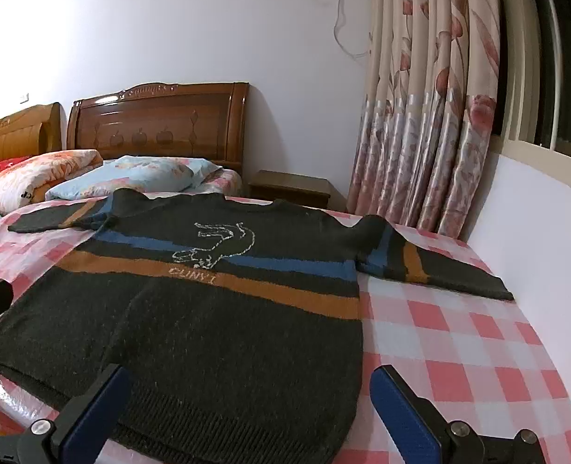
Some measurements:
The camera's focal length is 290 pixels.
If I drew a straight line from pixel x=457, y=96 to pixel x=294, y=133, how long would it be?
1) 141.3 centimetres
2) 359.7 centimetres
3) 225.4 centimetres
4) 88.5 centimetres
1) 141.3 centimetres
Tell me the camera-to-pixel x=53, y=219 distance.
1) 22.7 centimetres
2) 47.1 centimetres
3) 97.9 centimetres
2) 47.1 centimetres
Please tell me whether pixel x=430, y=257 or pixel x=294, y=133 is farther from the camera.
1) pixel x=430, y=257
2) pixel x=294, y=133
2) pixel x=294, y=133
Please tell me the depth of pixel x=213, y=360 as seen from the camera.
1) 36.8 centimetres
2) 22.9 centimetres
2) 22.9 centimetres
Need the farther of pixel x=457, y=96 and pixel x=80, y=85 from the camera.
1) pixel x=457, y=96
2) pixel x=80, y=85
2) pixel x=80, y=85
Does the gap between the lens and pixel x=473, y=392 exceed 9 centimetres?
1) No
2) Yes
2) Yes
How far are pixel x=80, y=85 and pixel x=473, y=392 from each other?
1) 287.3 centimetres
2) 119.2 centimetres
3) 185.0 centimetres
1) 287.3 centimetres
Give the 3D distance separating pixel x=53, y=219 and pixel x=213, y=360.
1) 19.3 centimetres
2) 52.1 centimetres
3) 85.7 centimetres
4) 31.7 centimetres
2) 52.1 centimetres
